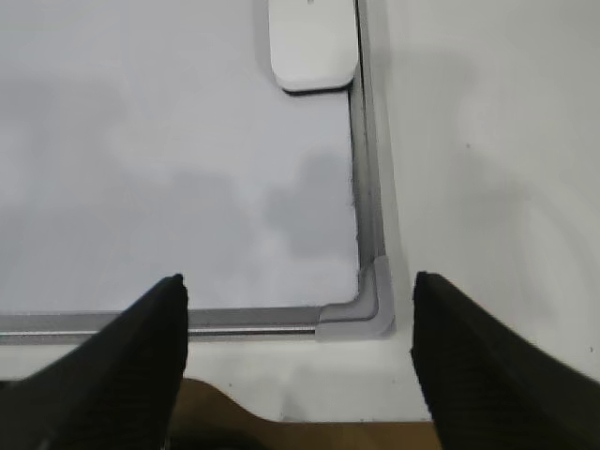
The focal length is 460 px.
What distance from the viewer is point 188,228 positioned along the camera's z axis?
12.26 inches

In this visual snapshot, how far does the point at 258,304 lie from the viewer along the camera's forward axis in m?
0.289

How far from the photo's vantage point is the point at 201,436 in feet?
0.882

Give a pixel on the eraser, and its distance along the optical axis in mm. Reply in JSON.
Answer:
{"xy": [312, 42], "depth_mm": 325}

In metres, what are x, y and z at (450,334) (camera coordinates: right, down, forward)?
(0.031, 0.026, 0.097)

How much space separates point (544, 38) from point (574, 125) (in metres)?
0.078

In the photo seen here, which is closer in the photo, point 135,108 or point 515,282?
point 515,282

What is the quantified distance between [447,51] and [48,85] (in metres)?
0.313

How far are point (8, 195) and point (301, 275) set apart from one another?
0.708 feet

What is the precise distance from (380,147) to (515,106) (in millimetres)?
106

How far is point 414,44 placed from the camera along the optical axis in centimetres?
36.7

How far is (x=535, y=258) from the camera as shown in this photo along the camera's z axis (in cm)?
30.3

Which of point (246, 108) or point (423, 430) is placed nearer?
point (423, 430)

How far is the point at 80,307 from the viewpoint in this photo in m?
0.295

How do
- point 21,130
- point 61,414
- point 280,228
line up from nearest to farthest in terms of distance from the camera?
point 61,414 < point 280,228 < point 21,130

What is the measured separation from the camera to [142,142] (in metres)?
0.338

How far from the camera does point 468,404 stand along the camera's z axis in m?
0.088

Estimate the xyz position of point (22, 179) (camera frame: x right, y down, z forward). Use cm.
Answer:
(-20.1, -2.0, 33.2)
